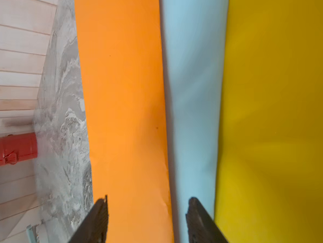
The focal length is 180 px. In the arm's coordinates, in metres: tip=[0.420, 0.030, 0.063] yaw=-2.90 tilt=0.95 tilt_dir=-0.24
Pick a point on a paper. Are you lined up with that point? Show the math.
Paper: at (124, 80)
Spot straight below the gripper: (198, 184)
Error right in the image ≈ -0.065 m
Error up in the image ≈ 0.066 m
Image right, in the arm's axes = (cos(yaw), sin(yaw)) = (cos(-2.90), sin(-2.90)) = (-0.971, -0.239)
Image up, in the arm's axes = (-sin(yaw), cos(yaw)) = (0.239, -0.971)
Move = error right * image right + error up * image up = -0.065 * (-0.971, -0.239) + 0.066 * (0.239, -0.971) = (0.079, -0.049) m
Goal = tip + move = (0.420, 0.030) + (0.079, -0.049) = (0.499, -0.019) m
Distance to move = sqrt(0.079^2 + (-0.049)^2) = 0.093 m
Lined up (within 0.02 m)? 0.093 >= 0.02, so no
